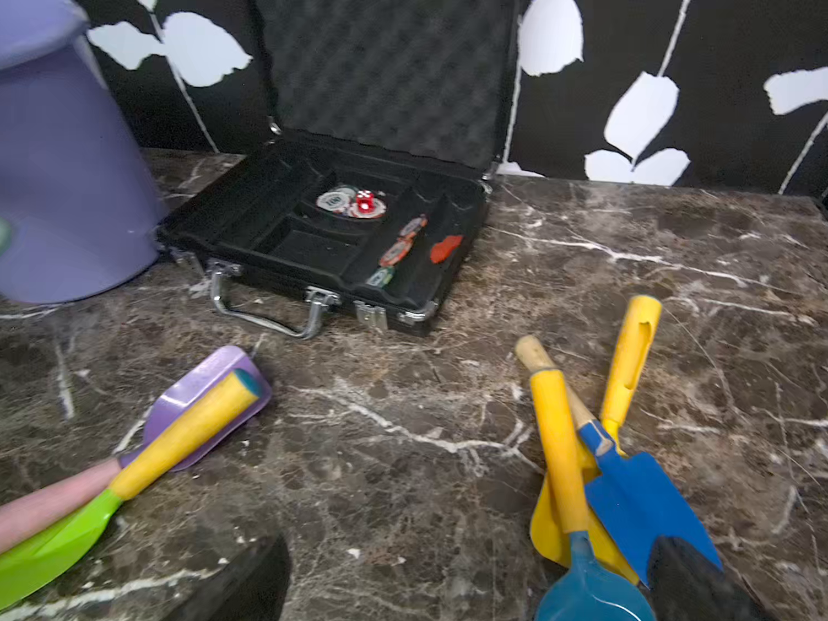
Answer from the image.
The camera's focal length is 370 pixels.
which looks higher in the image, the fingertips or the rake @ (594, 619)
the fingertips
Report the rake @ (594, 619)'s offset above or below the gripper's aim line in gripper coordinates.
5.3 inches down
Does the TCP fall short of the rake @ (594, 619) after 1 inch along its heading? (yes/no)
yes
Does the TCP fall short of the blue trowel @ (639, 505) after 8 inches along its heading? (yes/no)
no
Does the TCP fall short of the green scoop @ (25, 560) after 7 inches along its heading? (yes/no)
no
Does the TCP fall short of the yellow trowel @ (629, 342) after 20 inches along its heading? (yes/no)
no
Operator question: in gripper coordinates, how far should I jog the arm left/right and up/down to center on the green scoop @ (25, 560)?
10.3 inches left / 4.7 inches down
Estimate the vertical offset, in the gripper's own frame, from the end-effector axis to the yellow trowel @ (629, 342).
1.7 inches down
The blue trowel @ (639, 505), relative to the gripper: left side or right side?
right
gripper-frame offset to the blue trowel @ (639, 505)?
4.4 inches right / 4.3 inches down / 4.3 inches forward
